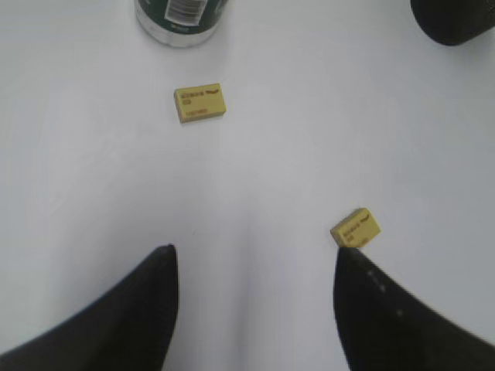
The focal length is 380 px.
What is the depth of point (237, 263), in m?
0.256
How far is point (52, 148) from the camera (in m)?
0.229
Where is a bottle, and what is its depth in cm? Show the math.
Position in the image: (181, 23)
Endpoints: (141, 23), (217, 23)
Span in pixels = 217 - 141 = 76 px
Physical span ~ 4.9 cm
Distance = focal length * physical span / span in pixels = 380 * 4.9 / 76 = 24.5 cm
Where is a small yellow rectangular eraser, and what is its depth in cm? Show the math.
Position in the image: (199, 102)
Endpoints: (177, 106), (222, 97)
Span in pixels = sqrt((222 - 177)**2 + (106 - 97)**2) = 46 px
Physical span ~ 3.1 cm
Distance = focal length * physical span / span in pixels = 380 * 3.1 / 46 = 25.6 cm
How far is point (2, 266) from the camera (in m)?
0.211
